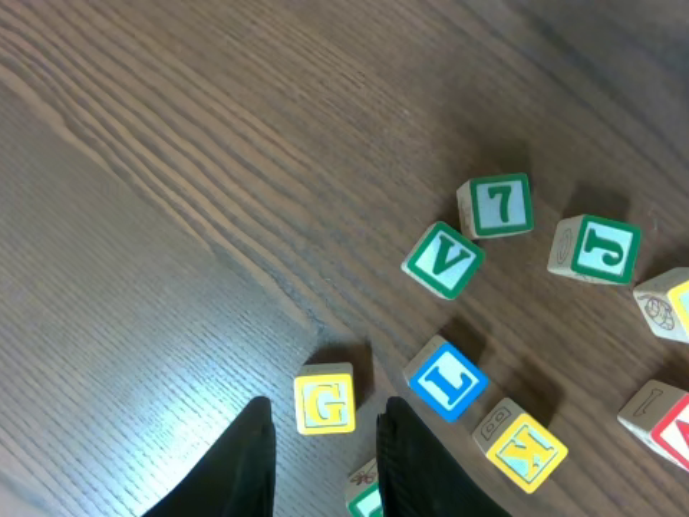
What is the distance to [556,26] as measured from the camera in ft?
0.898

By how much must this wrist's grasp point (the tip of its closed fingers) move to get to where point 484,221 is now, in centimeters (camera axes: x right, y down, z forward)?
(7.6, -5.2, 14.6)

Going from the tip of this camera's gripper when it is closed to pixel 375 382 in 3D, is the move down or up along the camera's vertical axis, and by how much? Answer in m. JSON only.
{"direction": "down", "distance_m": 0.038}

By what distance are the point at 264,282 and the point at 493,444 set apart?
150 millimetres

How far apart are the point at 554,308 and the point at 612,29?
0.163 metres

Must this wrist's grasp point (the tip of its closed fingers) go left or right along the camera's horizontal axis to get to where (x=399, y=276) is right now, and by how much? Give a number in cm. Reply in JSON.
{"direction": "right", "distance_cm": 3.7}

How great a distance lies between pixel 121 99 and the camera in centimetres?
27.9

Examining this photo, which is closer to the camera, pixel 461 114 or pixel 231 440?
pixel 231 440

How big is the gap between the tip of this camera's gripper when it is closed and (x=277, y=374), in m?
0.183

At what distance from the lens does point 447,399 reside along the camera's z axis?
238mm

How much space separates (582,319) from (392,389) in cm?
11.4

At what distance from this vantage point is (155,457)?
0.271 meters

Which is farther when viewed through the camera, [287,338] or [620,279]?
[287,338]

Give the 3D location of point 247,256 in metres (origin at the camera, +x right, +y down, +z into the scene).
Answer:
(-0.058, -0.001, 0.274)

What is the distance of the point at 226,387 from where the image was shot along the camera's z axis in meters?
0.272

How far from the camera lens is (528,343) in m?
0.268

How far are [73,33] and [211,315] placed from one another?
0.197 meters

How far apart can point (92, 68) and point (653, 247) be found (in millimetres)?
349

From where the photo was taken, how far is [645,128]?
0.270 m

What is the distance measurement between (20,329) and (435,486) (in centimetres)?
30.2

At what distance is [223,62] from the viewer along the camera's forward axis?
0.913 feet

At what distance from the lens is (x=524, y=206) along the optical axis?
24.0 cm

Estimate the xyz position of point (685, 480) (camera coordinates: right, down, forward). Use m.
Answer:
(0.188, 0.122, 0.264)

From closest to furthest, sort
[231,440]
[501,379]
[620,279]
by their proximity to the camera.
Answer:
[231,440] < [620,279] < [501,379]

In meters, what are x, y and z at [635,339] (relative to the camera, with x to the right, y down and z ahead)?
(0.162, 0.045, 0.267)

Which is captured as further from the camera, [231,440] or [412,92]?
[412,92]

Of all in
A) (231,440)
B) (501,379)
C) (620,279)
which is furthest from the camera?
(501,379)
